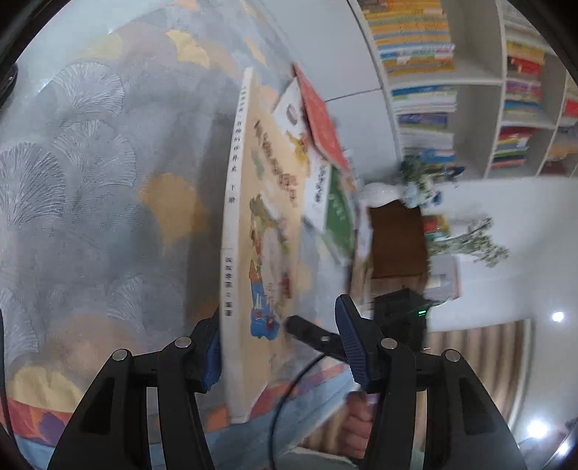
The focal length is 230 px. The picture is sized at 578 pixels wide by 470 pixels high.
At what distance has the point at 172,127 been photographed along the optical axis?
4.42 inches

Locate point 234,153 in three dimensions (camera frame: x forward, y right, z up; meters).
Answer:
(0.113, -0.029, 0.044)

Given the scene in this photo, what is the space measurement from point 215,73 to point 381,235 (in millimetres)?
813

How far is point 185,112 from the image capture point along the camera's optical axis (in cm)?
12.0

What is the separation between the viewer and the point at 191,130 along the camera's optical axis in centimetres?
12.5

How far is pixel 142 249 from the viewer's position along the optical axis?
96 millimetres

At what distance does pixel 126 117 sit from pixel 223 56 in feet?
0.425

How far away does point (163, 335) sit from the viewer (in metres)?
0.097

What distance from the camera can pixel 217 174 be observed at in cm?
14.5

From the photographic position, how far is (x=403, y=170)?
2.311 ft

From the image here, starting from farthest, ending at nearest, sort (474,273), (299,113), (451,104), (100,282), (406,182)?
(474,273) > (406,182) > (451,104) > (299,113) > (100,282)

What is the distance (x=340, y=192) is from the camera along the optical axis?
418 millimetres

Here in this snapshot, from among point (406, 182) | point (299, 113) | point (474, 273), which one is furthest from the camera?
point (474, 273)

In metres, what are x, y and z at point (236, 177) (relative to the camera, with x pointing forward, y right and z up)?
(0.109, -0.026, 0.029)

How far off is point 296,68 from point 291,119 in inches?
7.05

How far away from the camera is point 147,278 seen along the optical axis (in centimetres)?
9.6

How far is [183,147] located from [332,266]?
286mm

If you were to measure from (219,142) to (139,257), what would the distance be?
0.098m

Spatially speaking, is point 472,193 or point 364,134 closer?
point 364,134

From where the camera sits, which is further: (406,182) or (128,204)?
(406,182)

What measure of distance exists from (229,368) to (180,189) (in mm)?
99

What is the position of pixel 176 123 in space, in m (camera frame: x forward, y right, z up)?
(0.114, -0.069, 0.070)

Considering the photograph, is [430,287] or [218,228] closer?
[218,228]
